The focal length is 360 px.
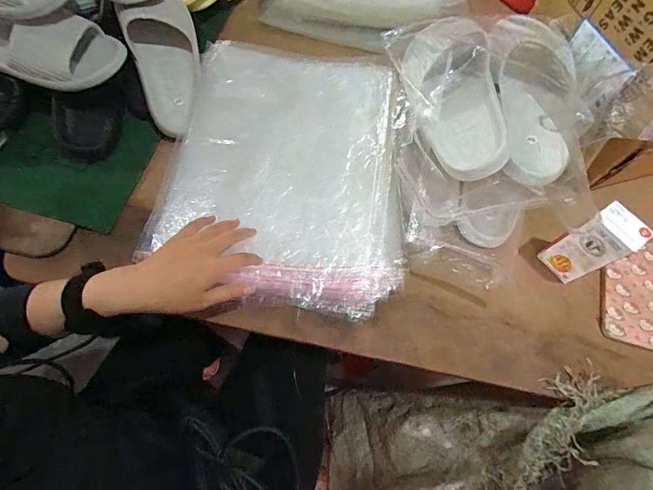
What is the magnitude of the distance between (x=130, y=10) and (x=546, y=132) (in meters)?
0.592

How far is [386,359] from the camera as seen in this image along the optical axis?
0.482 m

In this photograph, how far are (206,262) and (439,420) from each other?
1.561 ft

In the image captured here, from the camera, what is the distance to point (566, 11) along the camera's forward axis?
0.511m

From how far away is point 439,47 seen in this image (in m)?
0.461

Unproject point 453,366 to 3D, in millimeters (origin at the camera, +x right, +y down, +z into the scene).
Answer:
(169, 161, 482)

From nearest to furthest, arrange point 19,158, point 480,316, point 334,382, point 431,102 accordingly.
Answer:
point 431,102 < point 480,316 < point 19,158 < point 334,382

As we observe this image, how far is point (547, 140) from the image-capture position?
455mm

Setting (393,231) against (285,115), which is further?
(285,115)

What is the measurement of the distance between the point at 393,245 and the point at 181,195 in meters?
0.297

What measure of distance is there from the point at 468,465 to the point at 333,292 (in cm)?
38.7

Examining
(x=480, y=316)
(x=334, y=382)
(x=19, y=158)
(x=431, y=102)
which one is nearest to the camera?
(x=431, y=102)

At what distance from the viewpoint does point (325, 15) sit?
2.225 ft

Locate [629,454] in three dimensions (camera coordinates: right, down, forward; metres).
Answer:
(0.340, 0.235, 0.407)

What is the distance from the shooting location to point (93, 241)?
53.7cm

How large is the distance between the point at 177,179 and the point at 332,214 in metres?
0.223

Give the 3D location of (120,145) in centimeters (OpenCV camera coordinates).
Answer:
(-33.4, -16.1, 58.8)

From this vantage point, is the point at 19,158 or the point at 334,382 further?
the point at 334,382

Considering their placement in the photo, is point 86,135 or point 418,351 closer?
point 418,351

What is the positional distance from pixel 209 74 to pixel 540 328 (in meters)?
0.619

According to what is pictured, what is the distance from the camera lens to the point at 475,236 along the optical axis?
0.520 m

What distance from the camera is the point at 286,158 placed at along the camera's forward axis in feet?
1.767

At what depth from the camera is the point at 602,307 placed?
496 millimetres
